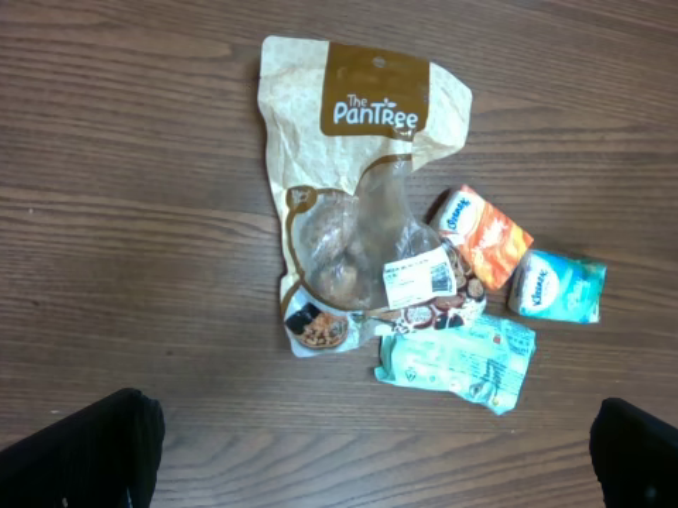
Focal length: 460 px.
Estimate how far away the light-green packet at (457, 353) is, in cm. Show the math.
Actual size ≈ 10.6 cm
Endpoints: (393, 335), (526, 373)
Size in the image = √((526 − 393)² + (373 − 335)²) = 138 px
Depth = focal length × actual size / size in the image = 460 × 10.6 / 138 = 35.3 cm
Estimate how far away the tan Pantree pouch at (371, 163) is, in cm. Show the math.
Actual size ≈ 19.3 cm
Endpoints: (359, 47), (390, 332)
Size in the image = √((390 − 359)² + (332 − 47)²) = 287 px
Depth = focal length × actual size / size in the image = 460 × 19.3 / 287 = 30.9 cm
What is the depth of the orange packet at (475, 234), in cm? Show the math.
Actual size ≈ 7.5 cm
Endpoints: (442, 207), (514, 266)
Size in the image = √((514 − 442)² + (266 − 207)²) = 93 px
Depth = focal length × actual size / size in the image = 460 × 7.5 / 93 = 37.1 cm
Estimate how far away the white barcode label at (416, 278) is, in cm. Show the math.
Actual size ≈ 4.6 cm
Endpoints: (385, 286), (451, 270)
Size in the image = √((451 − 385)² + (286 − 270)²) = 68 px
Depth = focal length × actual size / size in the image = 460 × 4.6 / 68 = 31.1 cm
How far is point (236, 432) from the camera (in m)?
0.332
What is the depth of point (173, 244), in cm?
32.2
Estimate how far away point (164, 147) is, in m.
0.320
